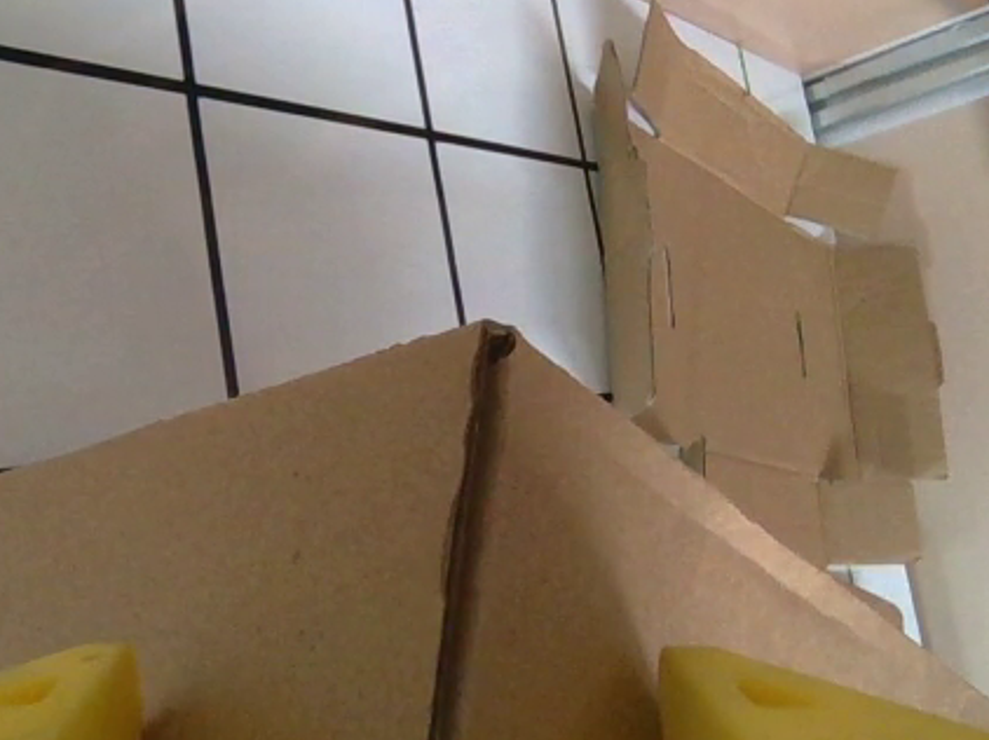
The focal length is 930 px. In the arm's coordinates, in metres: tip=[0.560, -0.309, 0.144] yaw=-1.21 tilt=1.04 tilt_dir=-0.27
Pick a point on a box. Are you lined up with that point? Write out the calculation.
Box: pixel (397, 577)
Spot straight below the gripper: (389, 691)
Gap right in the image ≈ -0.012 m
Gap up in the image ≈ 0.010 m
Image right, in the arm's axes = (cos(yaw), sin(yaw)) = (cos(-1.21), sin(-1.21)) = (0.353, -0.936)
Image up, in the arm's axes = (-sin(yaw), cos(yaw)) = (0.936, 0.353)
Move = gap right * image right + gap up * image up = -0.012 * (0.353, -0.936) + 0.010 * (0.936, 0.353) = (0.005, 0.015) m
Goal = tip + move = (0.560, -0.309) + (0.005, 0.015) = (0.565, -0.294) m
Length of the move = sqrt(0.005^2 + 0.015^2) = 0.016 m
Lined up (within 0.02 m)? 0.016 < 0.02, so yes
